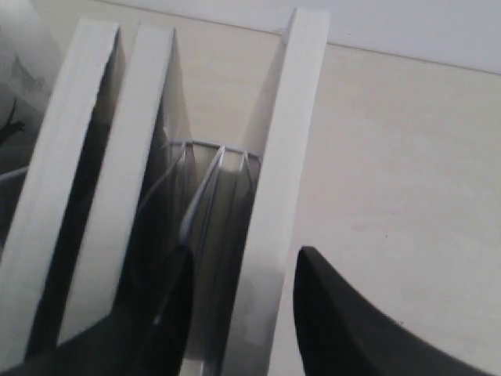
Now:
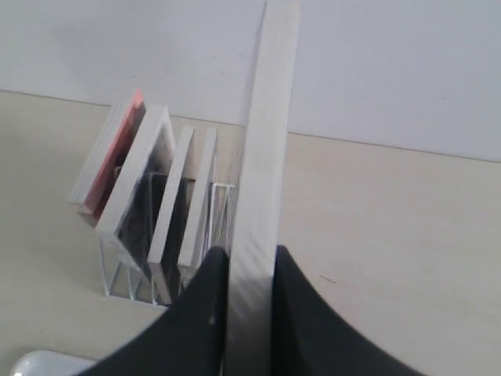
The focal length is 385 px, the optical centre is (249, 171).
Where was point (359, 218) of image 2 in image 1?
[442, 203]
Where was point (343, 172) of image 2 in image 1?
[413, 116]
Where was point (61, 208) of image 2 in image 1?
out of view
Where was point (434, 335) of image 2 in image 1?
out of view
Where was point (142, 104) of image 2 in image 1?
out of view
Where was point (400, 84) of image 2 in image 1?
out of view
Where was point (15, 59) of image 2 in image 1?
out of view
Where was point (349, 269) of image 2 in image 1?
[427, 298]
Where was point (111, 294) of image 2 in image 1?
out of view
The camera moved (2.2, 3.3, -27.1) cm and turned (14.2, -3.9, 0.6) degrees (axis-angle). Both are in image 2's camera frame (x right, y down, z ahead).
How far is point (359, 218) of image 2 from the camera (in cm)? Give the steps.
Same point in image 1: (442, 203)
Lens distortion: small
With the camera's turn undone = (442, 203) rotated by (-14.2, 3.9, -0.6) degrees = (489, 304)
Parallax in x = 489 - 359 = 130 px
Pixels from centre = 489 - 249 = 240 px
Depth = (focal length * move right - pixels from centre * move ahead) / parallax = (385 * 2.2 - 240 * (-27.1)) / 130 = (847 - (-6504)) / 130 = 7351 / 130 = 56.5 cm
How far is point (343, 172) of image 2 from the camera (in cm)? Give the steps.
Same point in image 1: (413, 116)
Lens distortion: small
With the camera's turn undone = (413, 116) rotated by (-14.2, 3.9, -0.6) degrees = (444, 210)
Parallax in x = 444 - 343 = 101 px
Pixels from centre = 444 - 249 = 195 px
Depth = (focal length * move right - pixels from centre * move ahead) / parallax = (385 * 2.2 - 195 * (-27.1)) / 101 = (847 - (-5284.5)) / 101 = 6131.5 / 101 = 60.7 cm
